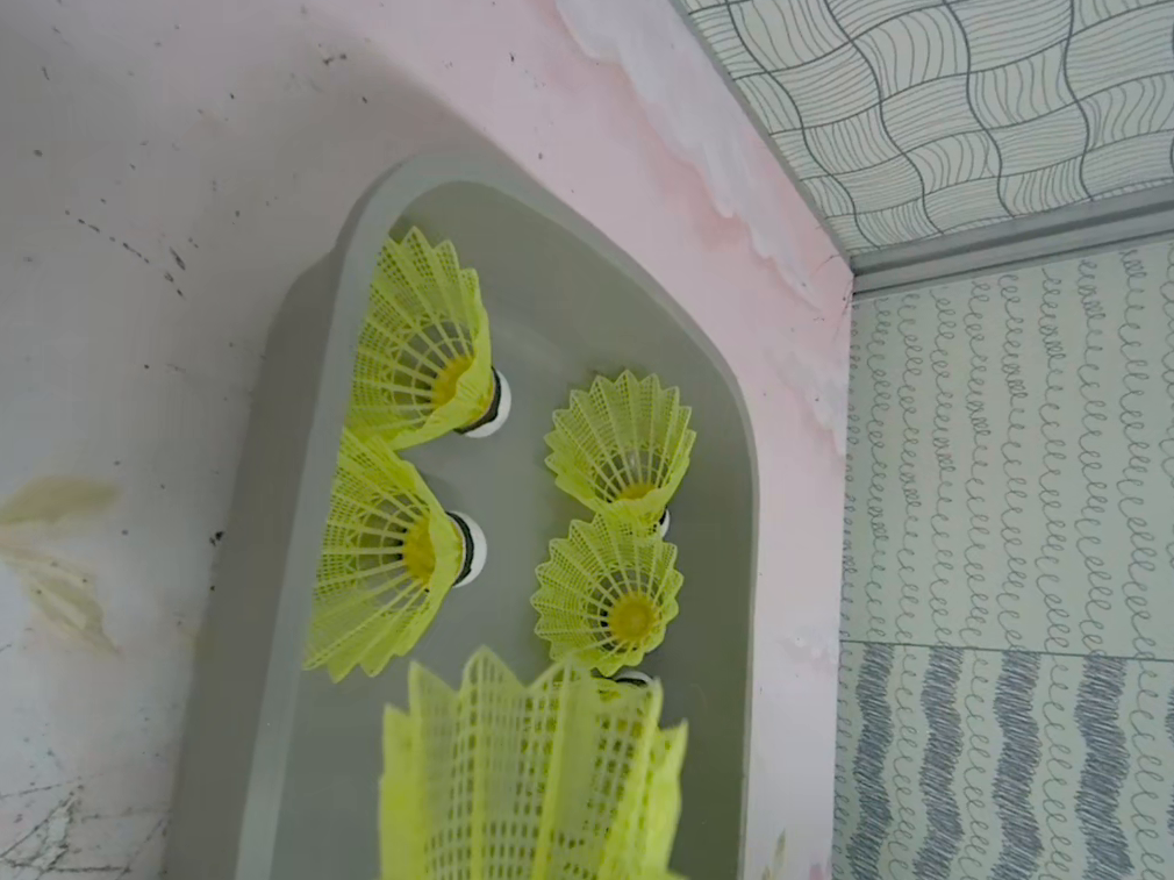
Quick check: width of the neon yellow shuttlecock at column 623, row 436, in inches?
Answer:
2.5 in
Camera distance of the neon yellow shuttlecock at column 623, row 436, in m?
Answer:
That's 0.346 m.
